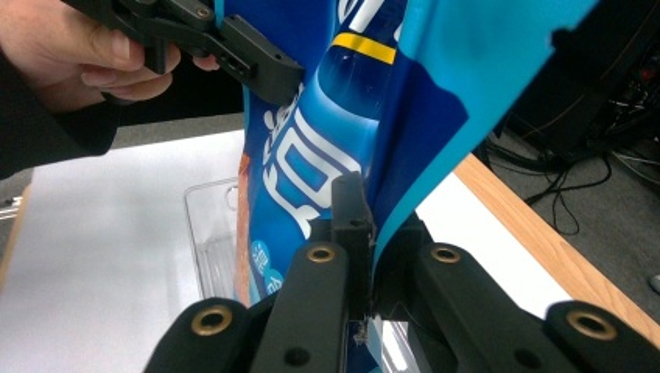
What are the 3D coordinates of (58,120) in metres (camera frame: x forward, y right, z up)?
(0.212, -0.171, 0.042)

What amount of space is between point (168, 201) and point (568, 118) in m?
1.466

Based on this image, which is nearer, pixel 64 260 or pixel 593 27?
pixel 64 260

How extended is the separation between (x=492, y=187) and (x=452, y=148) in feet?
1.485

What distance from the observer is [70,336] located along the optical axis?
0.276 m

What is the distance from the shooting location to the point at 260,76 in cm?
15.4

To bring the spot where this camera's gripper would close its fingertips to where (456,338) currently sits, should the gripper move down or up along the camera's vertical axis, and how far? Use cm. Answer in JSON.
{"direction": "down", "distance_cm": 1.7}

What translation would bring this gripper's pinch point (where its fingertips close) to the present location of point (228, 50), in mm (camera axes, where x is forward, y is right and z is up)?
(38, -54, 70)

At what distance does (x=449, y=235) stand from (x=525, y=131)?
4.431ft

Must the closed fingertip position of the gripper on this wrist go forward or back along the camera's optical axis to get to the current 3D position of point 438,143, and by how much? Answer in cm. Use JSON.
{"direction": "back", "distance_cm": 4.8}

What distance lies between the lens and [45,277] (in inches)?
12.24

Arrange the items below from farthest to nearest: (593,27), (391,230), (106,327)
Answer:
(593,27)
(106,327)
(391,230)

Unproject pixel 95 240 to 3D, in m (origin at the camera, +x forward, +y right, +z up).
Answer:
(0.342, -0.238, -0.054)

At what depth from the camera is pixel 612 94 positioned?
1.206 meters

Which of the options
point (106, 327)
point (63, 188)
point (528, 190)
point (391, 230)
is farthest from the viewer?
point (528, 190)

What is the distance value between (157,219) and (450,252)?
1.183 feet

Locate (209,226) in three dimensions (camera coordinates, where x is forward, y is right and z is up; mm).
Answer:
(330, -116, -38)

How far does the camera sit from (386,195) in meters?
0.081

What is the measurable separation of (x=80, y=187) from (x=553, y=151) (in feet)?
5.262

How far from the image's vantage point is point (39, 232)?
13.55 inches

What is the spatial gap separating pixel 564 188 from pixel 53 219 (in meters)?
1.630

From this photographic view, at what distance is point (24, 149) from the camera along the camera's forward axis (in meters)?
0.201

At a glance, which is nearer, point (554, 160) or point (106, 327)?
point (106, 327)

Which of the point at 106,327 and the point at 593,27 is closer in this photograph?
the point at 106,327

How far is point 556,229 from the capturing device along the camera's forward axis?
1.227 metres

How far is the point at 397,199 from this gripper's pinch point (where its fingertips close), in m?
0.037

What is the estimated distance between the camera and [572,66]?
1.228 meters
